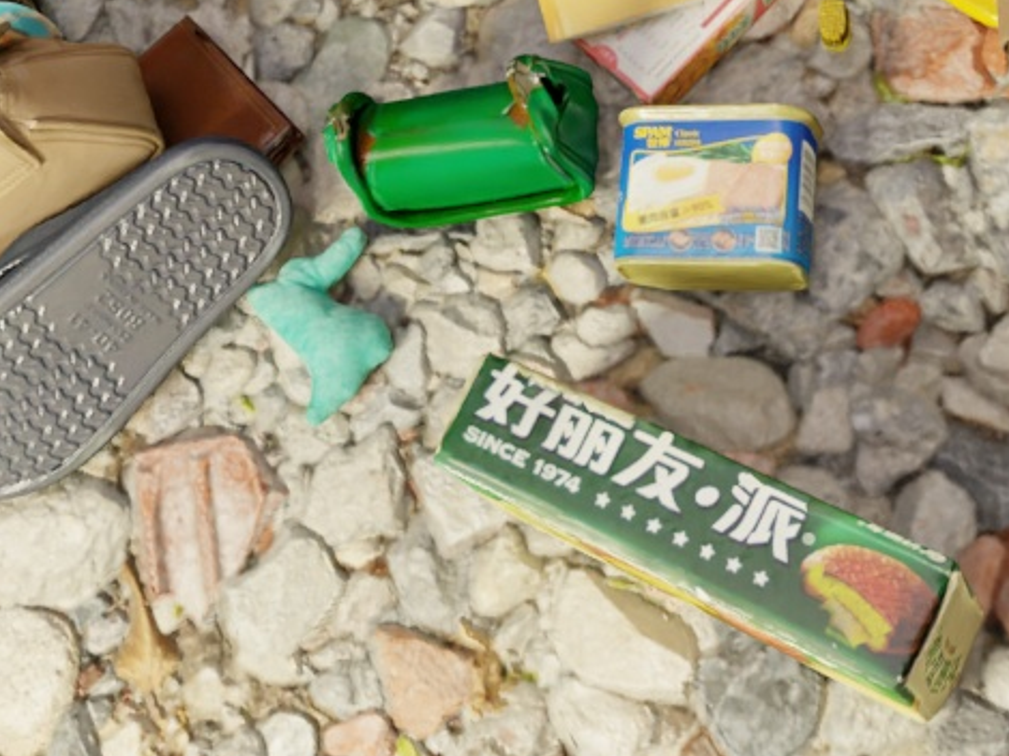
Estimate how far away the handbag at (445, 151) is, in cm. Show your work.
Endpoints: (326, 153), (598, 104)
True size ≈ 14.4 cm
Size in pixels = √((598 - 326)² + (153 - 104)²) = 276 px
Focal length ≈ 1970 px
Depth = focal length · true size / size in pixels = 1970 · 14.4 / 276 = 102.8 cm
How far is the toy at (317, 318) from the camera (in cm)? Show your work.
Endpoints: (284, 263), (356, 394)
True size ≈ 8.1 cm
Size in pixels = √((356 - 284)² + (394 - 263)²) = 149 px
Depth = focal length · true size / size in pixels = 1970 · 8.1 / 149 = 107.1 cm
